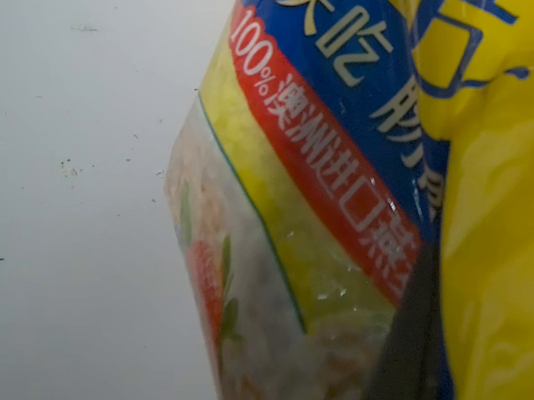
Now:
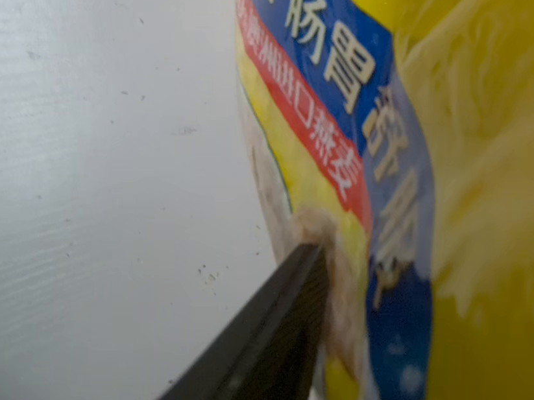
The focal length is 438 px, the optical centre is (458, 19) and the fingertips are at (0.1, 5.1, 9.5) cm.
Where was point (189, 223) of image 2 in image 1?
[63, 118]
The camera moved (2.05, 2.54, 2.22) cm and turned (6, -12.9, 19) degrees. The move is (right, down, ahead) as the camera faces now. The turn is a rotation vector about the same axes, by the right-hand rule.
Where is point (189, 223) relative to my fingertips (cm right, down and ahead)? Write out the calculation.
Same point in image 1: (63, 118)
Lens distortion: small
Corrected for the turn = (63, 118) rotated by (-6, 12.9, -19) degrees = (253, 245)
Shift in x = 253 - 189 = 64 px
Pixels from centre = 253 - 458 = -205 px
Depth = (focal length · move right - pixels from centre · move ahead) / shift = (438 · 2.05 - (-205) · 2.22) / 64 = (897.9 - (-455.1)) / 64 = 1353 / 64 = 21.1 cm
Right of the camera ≈ -13.0 cm
Down from the camera ≈ 9.2 cm
Offset = (right, down, depth) - fingertips = (-13.0, 9.2, 21.1) - (0.1, 5.1, 9.5) = (-13.1, 4.1, 11.6) cm
Is that point where the fingertips would close? no
